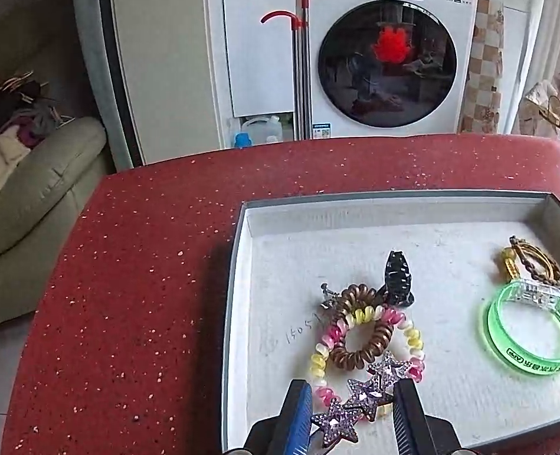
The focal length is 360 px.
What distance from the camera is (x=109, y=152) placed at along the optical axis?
44.36 inches

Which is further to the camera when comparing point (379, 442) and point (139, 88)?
point (139, 88)

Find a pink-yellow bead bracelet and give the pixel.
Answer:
[411,332]

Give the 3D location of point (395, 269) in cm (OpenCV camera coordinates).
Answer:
(7.6, 2.7, 22.9)

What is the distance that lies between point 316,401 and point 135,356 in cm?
13.6

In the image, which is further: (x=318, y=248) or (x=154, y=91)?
(x=154, y=91)

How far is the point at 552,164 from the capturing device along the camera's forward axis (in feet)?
1.327

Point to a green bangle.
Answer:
[529,332]

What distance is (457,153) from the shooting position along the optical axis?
426 millimetres

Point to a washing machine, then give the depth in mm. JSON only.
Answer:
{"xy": [390, 58], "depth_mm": 1141}

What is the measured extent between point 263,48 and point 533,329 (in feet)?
4.034

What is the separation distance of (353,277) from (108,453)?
0.695 feet

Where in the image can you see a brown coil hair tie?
(357, 332)

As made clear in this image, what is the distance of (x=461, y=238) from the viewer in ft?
0.938

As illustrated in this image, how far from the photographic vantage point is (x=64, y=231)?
32.36 inches

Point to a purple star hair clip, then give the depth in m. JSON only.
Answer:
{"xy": [357, 403], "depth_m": 0.115}

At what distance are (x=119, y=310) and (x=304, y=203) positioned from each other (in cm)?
17.5

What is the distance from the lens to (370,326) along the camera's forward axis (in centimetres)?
20.9

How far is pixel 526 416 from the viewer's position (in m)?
0.155

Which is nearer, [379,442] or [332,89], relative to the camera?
[379,442]

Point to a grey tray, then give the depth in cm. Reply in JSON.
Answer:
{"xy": [236, 305], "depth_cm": 23.0}

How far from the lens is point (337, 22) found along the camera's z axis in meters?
1.080

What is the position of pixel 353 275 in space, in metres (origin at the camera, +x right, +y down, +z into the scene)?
(0.054, 0.035, 0.264)
